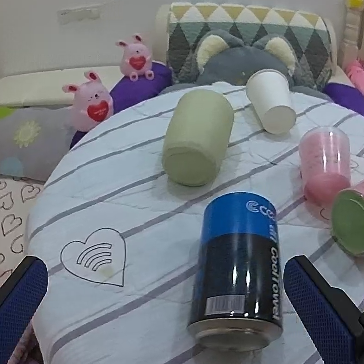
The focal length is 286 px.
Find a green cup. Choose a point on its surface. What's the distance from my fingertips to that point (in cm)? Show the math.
Where the fingertips would meet: at (163, 250), depth ~ 13.1 cm
Green cup: at (197, 137), depth ~ 29.4 cm
Ahead = object depth - fingertip depth = 29.4 - 13.1 = 16.3 cm
Right of the fingertips ~ 3.5 cm
Down from the fingertips ~ -7.5 cm
Straight-line distance = sqrt(ahead**2 + right**2 + down**2) = sqrt(16.3**2 + 3.5**2 + (-7.5)**2) = 18.3 cm
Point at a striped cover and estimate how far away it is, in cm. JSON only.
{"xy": [123, 357], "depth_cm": 18.1}
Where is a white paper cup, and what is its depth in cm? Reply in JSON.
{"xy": [271, 100], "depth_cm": 37.2}
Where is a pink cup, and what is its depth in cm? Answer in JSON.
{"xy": [328, 162], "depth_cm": 26.2}
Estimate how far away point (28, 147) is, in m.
1.001
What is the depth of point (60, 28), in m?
1.295
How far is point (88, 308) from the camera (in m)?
0.213
